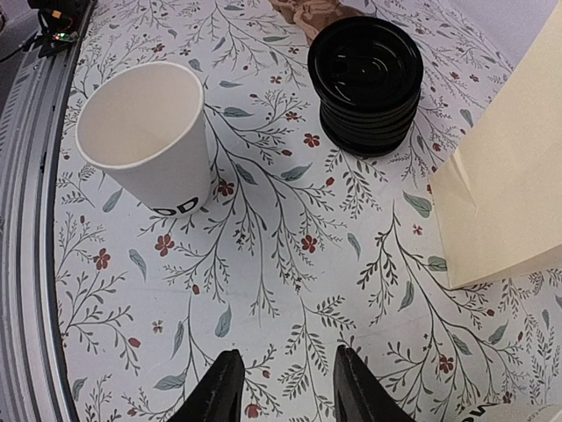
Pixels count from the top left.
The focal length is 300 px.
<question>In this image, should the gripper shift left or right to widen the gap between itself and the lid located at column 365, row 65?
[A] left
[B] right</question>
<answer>[A] left</answer>
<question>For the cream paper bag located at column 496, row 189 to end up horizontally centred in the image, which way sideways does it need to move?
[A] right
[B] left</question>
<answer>[B] left</answer>
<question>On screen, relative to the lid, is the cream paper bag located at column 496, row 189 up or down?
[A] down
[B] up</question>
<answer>[A] down</answer>
